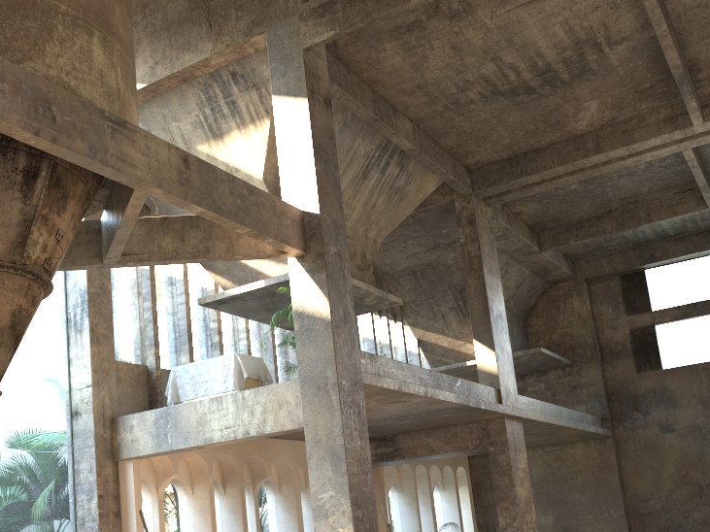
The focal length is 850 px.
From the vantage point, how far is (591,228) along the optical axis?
23377 mm

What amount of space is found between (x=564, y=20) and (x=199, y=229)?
22.3 feet

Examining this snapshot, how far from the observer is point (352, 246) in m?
17.2

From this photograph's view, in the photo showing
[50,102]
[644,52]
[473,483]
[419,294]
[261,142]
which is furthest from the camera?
[473,483]

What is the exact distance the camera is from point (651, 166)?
2047 centimetres

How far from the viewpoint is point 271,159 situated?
14.7 metres

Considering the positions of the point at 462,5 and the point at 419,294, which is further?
the point at 419,294

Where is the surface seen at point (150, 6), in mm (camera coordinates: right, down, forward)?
(-3456, -4335, 14775)

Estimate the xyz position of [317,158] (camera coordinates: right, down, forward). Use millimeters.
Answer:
(-552, -1523, 12505)

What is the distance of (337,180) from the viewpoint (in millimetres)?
12936

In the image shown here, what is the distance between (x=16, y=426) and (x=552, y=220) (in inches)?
1651

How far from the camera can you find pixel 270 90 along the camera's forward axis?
14.1 meters

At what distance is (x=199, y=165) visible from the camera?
10321 mm

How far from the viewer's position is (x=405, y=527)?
22523 millimetres

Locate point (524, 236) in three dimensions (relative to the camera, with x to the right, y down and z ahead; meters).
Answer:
(4.42, -0.74, 22.83)

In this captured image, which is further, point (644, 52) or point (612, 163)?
point (612, 163)

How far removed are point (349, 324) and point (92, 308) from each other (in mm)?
4766

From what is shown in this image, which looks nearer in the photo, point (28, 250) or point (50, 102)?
point (50, 102)

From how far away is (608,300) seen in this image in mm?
26793

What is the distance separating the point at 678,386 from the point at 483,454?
20.3 ft

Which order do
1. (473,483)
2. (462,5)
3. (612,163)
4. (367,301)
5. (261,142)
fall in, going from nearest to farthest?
(462,5) → (261,142) → (367,301) → (612,163) → (473,483)

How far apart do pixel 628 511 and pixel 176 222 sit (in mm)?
18589

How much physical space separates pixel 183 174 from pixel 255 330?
51446mm
